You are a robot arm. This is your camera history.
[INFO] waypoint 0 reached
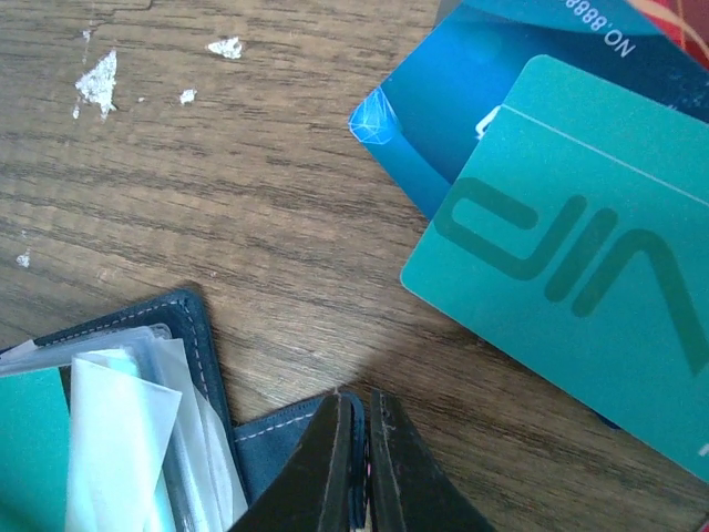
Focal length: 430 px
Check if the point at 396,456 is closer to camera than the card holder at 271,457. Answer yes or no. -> Yes
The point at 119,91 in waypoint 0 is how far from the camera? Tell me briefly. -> Close to 12.0 centimeters.
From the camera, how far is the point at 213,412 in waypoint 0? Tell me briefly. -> 10.6 centimeters from the camera.
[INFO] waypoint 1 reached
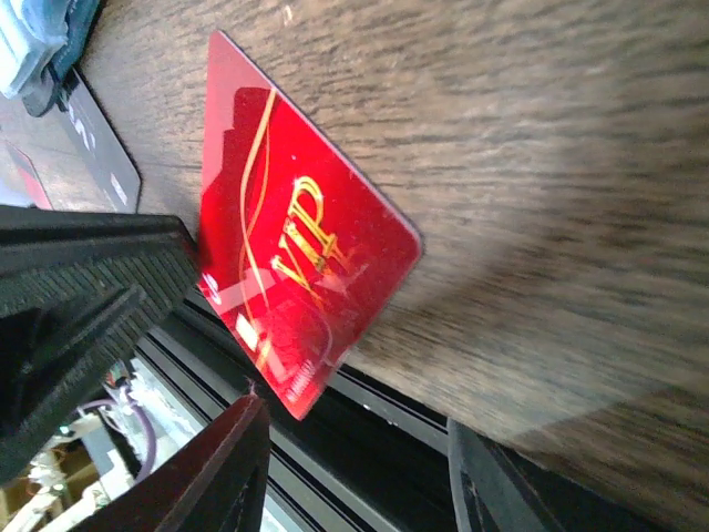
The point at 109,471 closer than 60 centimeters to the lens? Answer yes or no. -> No
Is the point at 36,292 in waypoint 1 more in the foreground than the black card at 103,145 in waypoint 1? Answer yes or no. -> Yes
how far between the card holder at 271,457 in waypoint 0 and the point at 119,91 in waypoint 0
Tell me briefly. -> About 10.7 centimeters, straight-line.
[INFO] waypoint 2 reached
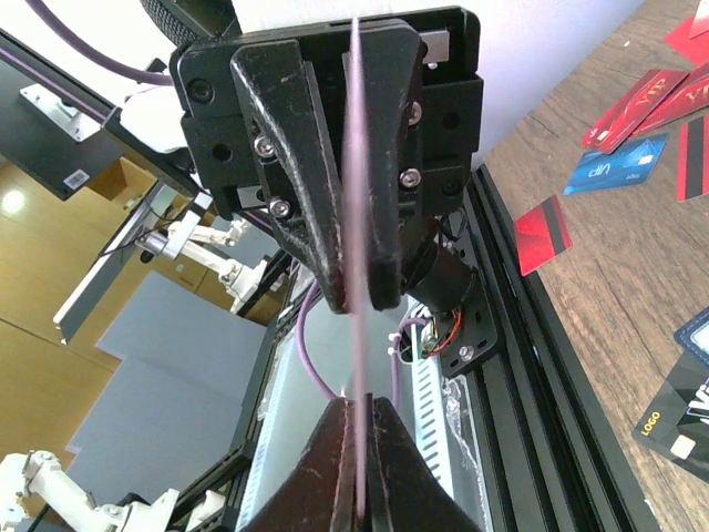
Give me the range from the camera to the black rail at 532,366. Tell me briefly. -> About 35.3 centimeters from the camera.
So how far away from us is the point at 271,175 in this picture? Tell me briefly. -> 13.6 centimeters.
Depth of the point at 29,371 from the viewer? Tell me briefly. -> Estimated at 295.1 centimeters.
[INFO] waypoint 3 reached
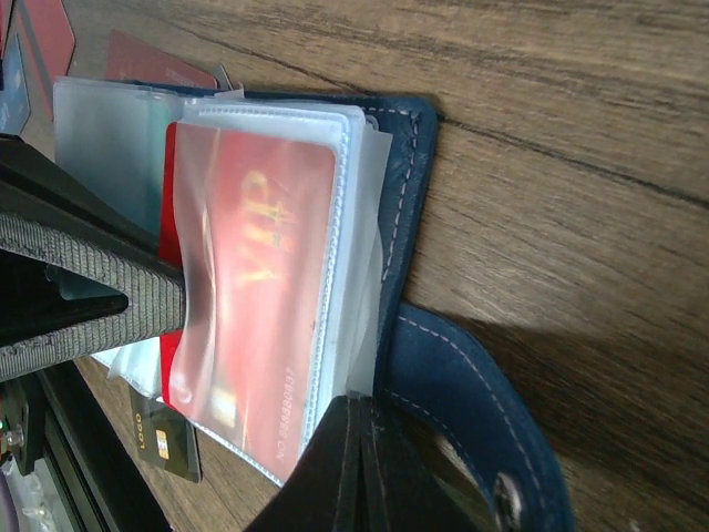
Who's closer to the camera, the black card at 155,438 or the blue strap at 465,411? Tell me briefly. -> The blue strap is in front.
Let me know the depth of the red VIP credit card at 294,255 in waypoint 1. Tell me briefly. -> 8.6 centimeters from the camera.
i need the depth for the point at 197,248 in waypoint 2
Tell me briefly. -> Looks like 137.3 centimeters.
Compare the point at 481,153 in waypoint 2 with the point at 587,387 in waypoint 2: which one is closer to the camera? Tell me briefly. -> The point at 587,387 in waypoint 2 is closer.
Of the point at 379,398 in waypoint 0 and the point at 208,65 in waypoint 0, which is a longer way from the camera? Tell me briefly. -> The point at 208,65 in waypoint 0, I'd say.
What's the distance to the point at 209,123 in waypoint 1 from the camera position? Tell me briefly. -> The camera is 8.9 centimeters from the point at 209,123 in waypoint 1.
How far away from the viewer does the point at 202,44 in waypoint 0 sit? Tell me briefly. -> Close to 11.1 centimeters.
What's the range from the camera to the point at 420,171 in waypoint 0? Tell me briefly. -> Looks like 9.3 centimeters.
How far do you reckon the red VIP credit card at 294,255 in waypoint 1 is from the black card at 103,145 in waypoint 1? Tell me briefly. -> About 10.5 centimeters.
